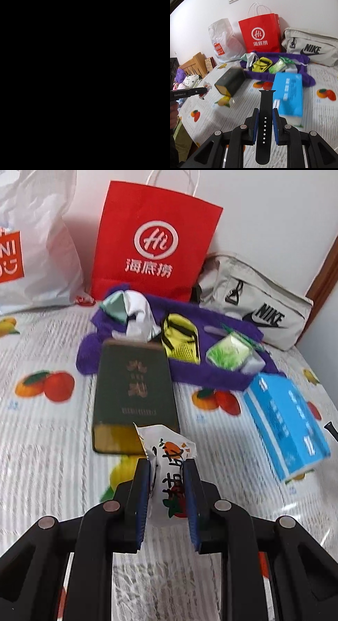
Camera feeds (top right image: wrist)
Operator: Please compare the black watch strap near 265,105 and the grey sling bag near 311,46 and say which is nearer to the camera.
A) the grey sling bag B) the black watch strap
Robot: B
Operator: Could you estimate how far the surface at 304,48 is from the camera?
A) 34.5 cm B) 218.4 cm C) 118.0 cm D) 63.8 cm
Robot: A
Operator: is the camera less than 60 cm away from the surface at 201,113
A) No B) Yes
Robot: B
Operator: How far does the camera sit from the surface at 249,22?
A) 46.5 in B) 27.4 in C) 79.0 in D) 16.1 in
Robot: D
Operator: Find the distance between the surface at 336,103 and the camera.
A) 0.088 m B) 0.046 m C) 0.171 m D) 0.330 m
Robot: C
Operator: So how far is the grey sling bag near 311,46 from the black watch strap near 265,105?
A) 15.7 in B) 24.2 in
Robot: A
